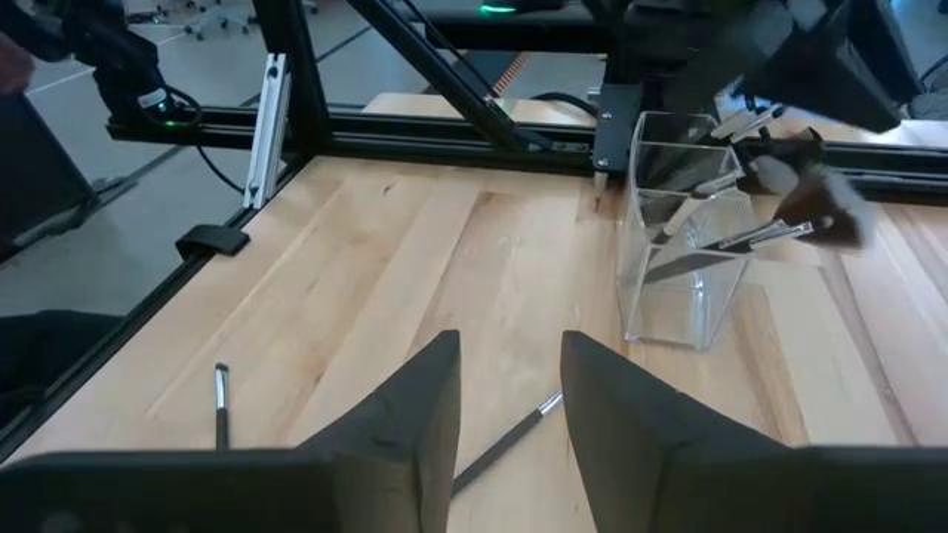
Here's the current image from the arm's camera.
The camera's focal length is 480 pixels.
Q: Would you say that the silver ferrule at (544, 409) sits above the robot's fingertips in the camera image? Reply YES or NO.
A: NO
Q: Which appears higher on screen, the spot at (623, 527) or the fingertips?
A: the fingertips
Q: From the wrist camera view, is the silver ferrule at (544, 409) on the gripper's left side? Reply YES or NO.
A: NO
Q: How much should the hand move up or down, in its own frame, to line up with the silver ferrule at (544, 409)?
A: down 114 mm
